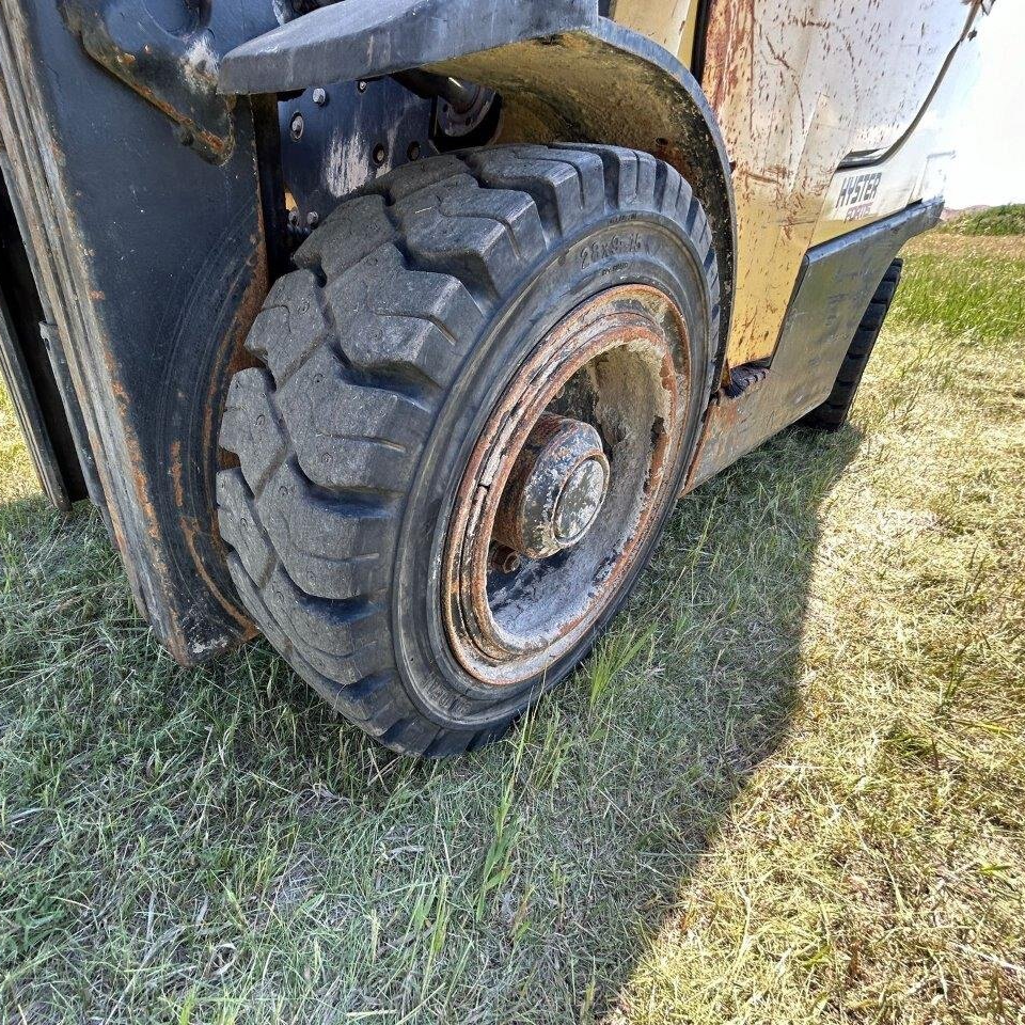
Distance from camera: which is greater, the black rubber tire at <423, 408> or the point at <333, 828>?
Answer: the point at <333, 828>
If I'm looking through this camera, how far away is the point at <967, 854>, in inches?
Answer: It's 48 inches away.
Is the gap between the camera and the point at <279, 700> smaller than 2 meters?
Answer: yep
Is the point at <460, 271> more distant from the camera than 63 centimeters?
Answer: yep
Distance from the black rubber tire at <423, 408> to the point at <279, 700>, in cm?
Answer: Roughly 59 centimeters in a straight line.
